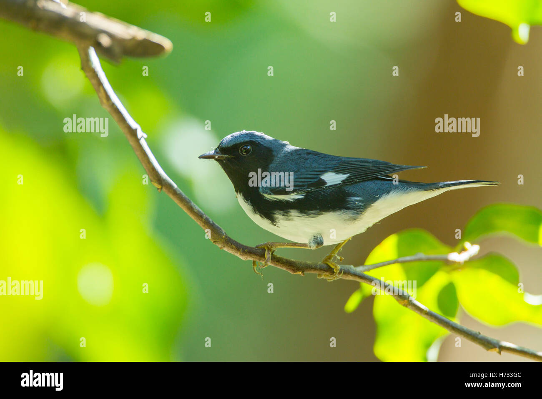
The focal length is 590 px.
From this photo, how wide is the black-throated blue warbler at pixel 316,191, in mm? 52 millimetres
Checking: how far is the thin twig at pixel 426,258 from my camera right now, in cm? 22.9 centimetres
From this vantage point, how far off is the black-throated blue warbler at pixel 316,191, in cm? 24.7 centimetres
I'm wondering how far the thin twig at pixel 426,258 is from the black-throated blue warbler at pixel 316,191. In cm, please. 5.2 centimetres
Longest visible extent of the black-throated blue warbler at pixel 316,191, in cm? 12.4 centimetres
